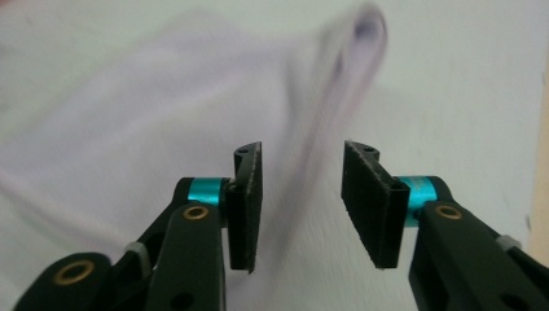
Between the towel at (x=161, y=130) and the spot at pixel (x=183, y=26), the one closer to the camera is the towel at (x=161, y=130).
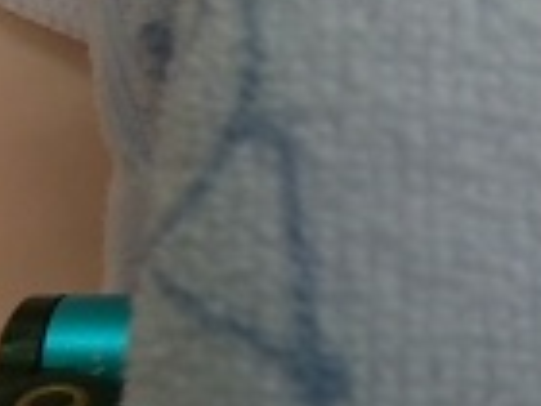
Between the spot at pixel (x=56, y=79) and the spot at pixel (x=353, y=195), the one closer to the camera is the spot at pixel (x=353, y=195).
